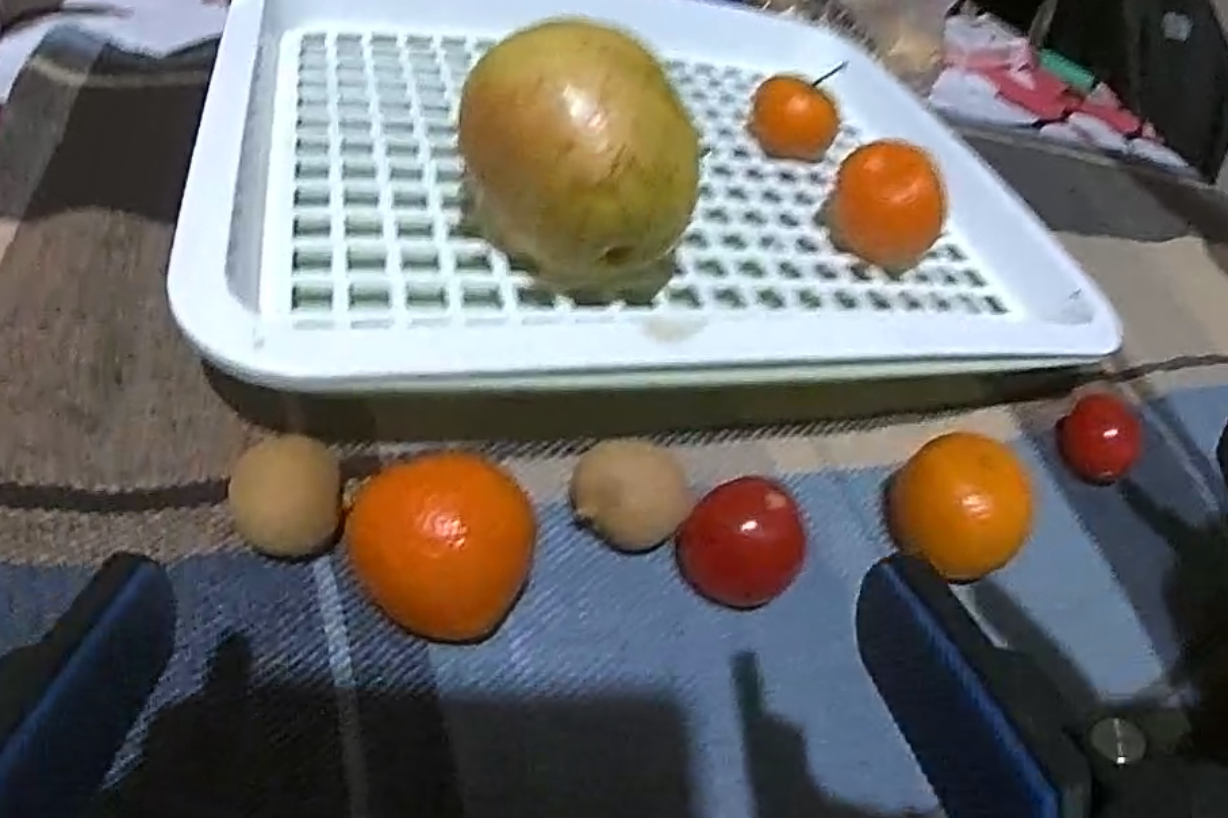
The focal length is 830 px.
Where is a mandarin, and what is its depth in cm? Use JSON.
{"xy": [441, 544], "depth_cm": 14.8}
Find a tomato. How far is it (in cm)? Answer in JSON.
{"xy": [741, 540], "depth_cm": 17.1}
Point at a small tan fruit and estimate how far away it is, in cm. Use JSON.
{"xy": [284, 492], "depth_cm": 16.4}
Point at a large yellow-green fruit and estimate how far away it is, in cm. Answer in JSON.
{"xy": [580, 152], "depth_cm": 20.3}
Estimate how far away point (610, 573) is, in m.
0.186
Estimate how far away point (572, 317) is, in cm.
23.2
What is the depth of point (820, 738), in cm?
16.0
